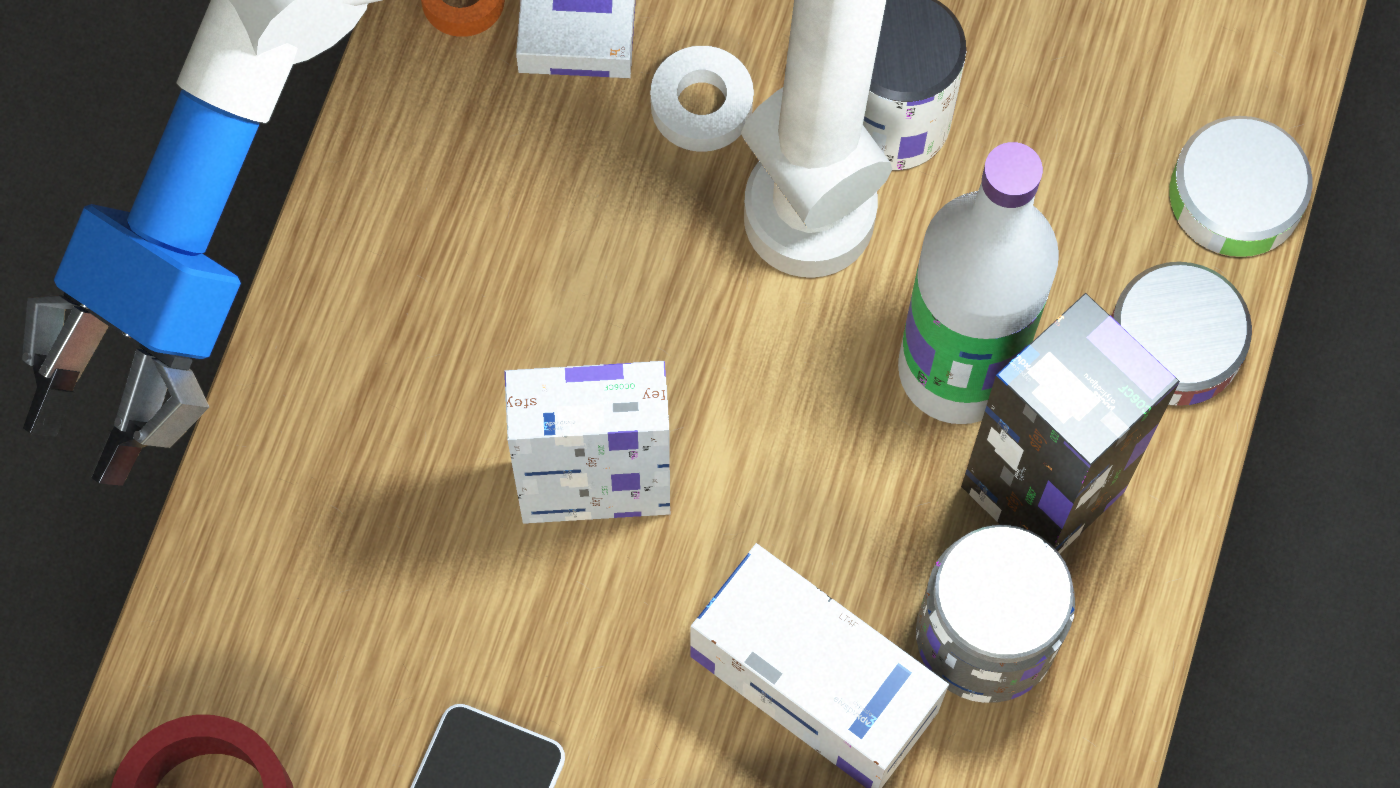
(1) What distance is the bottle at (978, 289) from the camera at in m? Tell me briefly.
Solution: Its depth is about 1.54 m.
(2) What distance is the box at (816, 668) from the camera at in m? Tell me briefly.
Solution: Its depth is about 1.60 m.
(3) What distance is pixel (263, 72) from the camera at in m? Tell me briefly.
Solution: Its depth is about 1.36 m.
